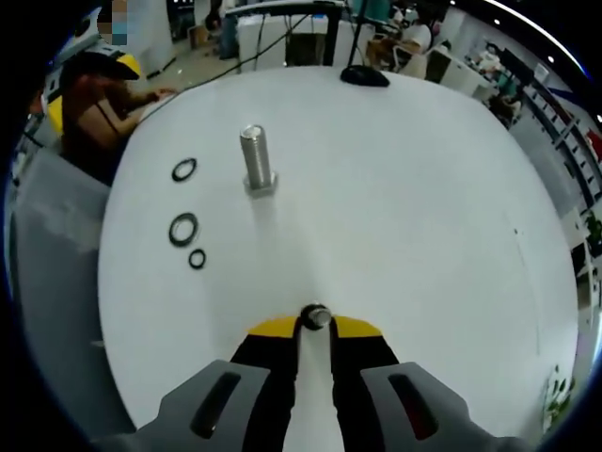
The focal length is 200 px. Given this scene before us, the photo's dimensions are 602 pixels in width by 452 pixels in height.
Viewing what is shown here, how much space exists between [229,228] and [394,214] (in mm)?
155

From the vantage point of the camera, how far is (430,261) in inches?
6.48

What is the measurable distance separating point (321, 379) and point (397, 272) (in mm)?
109

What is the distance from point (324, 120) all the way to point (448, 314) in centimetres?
27.2

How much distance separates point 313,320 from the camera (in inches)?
4.78

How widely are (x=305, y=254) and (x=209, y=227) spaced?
0.090 metres

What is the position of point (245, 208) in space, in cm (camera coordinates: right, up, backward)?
(-5.6, 2.0, -17.6)

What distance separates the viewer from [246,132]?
128 mm

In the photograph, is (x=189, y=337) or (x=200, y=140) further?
(x=200, y=140)

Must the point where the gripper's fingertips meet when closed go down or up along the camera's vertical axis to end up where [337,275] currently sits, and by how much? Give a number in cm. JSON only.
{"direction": "up", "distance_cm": 2.6}

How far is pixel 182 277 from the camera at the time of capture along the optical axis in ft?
0.474

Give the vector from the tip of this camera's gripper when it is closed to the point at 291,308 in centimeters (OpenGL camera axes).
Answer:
(-1.6, 0.3, -1.7)

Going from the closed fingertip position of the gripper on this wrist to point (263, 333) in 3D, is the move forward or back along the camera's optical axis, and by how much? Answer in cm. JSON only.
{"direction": "back", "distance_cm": 4.5}

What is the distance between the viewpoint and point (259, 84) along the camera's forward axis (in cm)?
28.6

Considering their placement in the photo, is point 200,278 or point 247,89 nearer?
point 200,278

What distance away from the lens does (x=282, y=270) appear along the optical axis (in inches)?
6.07

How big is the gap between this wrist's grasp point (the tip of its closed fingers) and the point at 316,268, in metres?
0.044

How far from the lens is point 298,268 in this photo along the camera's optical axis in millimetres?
156

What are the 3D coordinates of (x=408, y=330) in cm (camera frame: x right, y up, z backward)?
(8.5, -8.4, -13.7)

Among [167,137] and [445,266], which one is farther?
[167,137]

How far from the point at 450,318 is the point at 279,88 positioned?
0.402 meters

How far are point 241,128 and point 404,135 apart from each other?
229 millimetres

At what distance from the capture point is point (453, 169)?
0.743 feet

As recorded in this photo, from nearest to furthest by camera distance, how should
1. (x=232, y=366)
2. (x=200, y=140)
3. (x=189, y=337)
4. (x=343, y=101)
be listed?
(x=232, y=366) → (x=189, y=337) → (x=200, y=140) → (x=343, y=101)

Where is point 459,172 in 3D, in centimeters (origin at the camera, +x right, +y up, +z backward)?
(22.6, 8.5, -22.5)

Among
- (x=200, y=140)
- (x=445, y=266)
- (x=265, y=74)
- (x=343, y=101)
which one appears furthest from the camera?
(x=265, y=74)

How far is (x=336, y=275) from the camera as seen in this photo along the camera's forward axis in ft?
0.509
